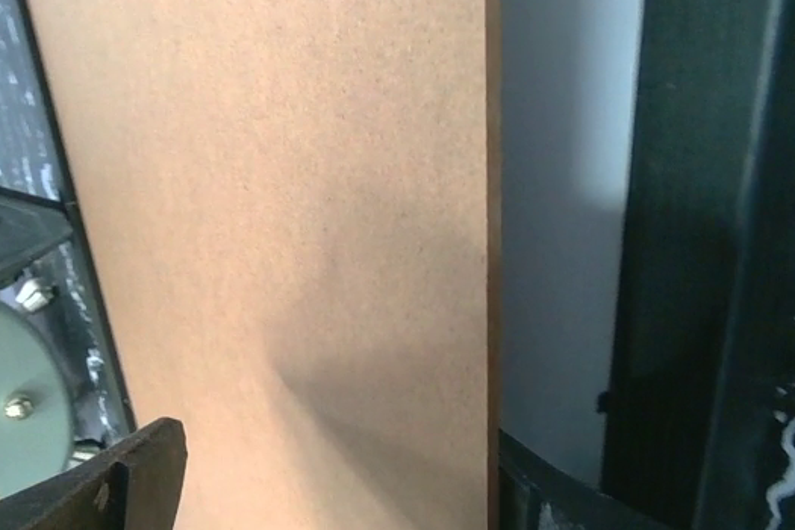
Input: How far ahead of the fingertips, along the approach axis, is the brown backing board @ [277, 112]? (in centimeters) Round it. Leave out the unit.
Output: 5
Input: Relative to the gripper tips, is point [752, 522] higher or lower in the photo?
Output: lower
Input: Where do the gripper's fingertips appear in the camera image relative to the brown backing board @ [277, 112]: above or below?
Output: below
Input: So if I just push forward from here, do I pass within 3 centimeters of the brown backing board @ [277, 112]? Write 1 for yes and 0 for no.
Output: 0
